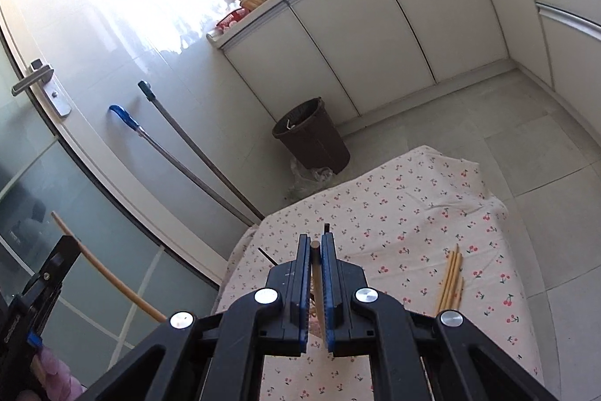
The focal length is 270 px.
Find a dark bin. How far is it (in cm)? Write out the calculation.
Pixel: (307, 131)
Endpoints: (291, 152), (336, 130)
Size in pixels = √((336 - 291)² + (152 - 130)²) = 50 px
Actual size ≈ 21.2 cm
Distance = focal length × actual size / size in pixels = 270 × 21.2 / 50 = 114.5 cm
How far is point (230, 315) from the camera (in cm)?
6.9
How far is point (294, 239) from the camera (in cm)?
60.6
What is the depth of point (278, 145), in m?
1.323
